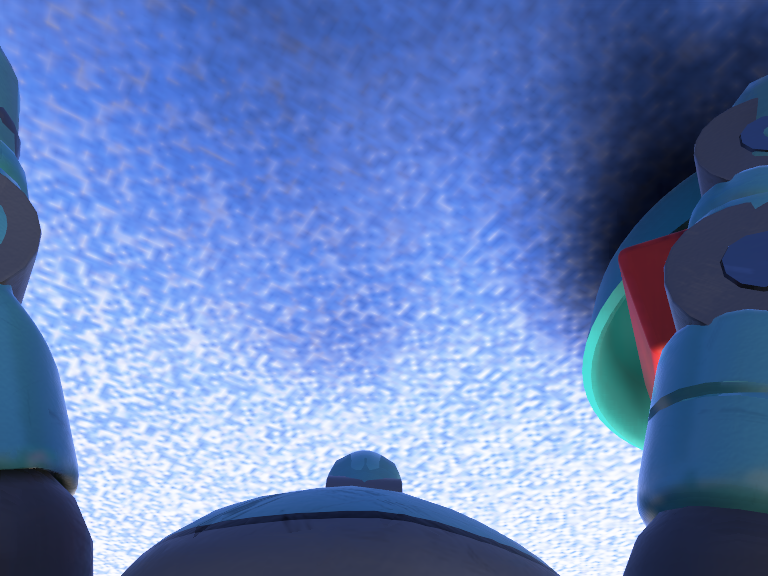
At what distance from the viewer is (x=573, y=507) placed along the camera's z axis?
28.0 cm

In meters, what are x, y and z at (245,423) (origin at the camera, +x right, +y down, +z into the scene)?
(-0.055, 0.054, 0.239)

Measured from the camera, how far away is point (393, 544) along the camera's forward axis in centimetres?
3.1

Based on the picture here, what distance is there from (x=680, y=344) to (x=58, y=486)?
72 mm

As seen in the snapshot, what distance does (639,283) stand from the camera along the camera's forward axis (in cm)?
10.8

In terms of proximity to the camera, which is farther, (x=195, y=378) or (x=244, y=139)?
(x=195, y=378)

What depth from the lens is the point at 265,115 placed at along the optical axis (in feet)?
0.480

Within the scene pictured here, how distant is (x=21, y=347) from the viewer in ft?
0.213

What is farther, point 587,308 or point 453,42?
point 587,308

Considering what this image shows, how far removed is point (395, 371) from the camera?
0.701 feet

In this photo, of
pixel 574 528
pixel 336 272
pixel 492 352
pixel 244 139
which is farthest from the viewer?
pixel 574 528

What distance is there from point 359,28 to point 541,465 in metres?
0.195

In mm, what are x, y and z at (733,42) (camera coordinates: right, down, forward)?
(77, -54, 131)

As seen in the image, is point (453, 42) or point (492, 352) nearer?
point (453, 42)

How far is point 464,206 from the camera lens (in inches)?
6.43

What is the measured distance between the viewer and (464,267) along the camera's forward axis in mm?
179

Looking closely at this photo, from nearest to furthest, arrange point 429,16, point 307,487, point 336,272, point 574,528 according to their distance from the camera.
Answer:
point 429,16 → point 336,272 → point 307,487 → point 574,528

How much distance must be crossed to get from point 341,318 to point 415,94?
8.0 centimetres

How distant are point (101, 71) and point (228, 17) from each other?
0.113 feet

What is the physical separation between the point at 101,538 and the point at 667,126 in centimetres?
32.8

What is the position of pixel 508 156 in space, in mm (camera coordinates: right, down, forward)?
(32, -33, 152)

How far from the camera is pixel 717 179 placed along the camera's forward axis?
0.087m

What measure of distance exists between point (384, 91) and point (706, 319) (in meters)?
0.094
